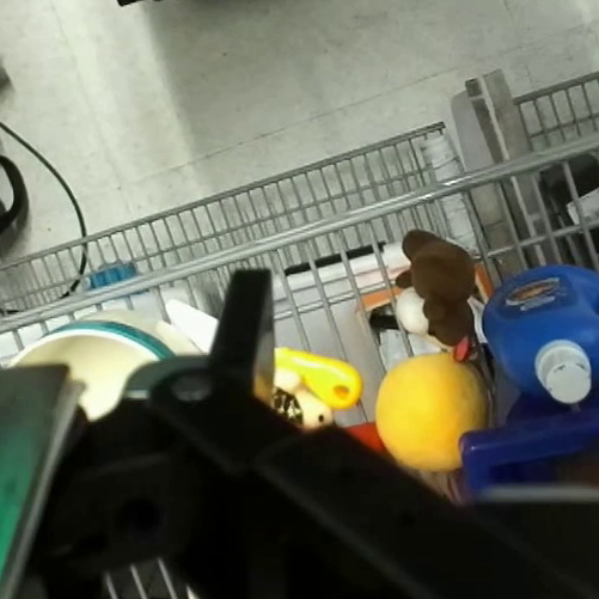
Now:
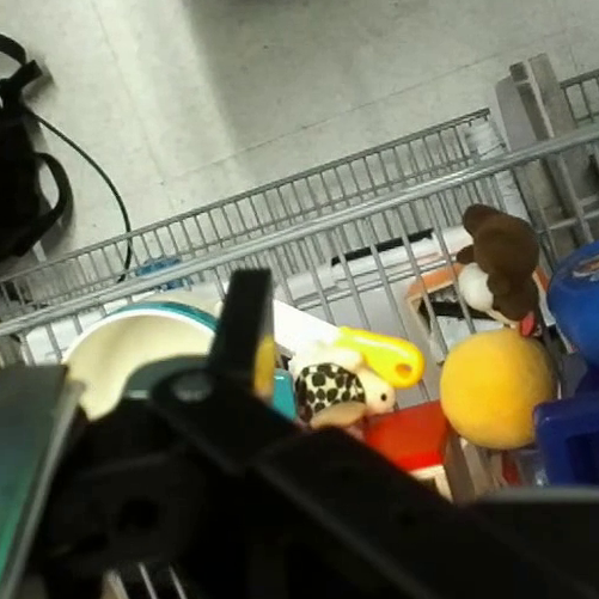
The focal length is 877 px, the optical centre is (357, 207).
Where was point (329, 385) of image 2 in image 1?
hidden
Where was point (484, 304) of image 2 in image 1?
[420, 329]
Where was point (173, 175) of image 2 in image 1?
[131, 180]
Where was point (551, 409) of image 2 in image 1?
[477, 438]
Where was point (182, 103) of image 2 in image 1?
[140, 108]
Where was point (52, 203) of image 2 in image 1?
[6, 206]
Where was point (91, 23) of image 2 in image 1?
[50, 25]
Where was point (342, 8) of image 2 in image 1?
[302, 18]
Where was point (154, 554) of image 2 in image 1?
on the gripper
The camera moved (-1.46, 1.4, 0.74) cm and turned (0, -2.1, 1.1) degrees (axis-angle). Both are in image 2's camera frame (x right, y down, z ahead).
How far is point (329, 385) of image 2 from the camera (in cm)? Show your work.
Match in image 1: hidden, so can't triangulate
Estimated depth ~ 50.4 cm
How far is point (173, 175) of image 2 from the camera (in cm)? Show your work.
Match in image 1: (131, 180)
Lens distortion: small
Without the rotation = (131, 180) rotated by (0, 2.1, -1.1) degrees = (165, 184)
Shift in y = 184 - 175 = 9 px, too small to triangulate
Estimated depth ~ 129.0 cm
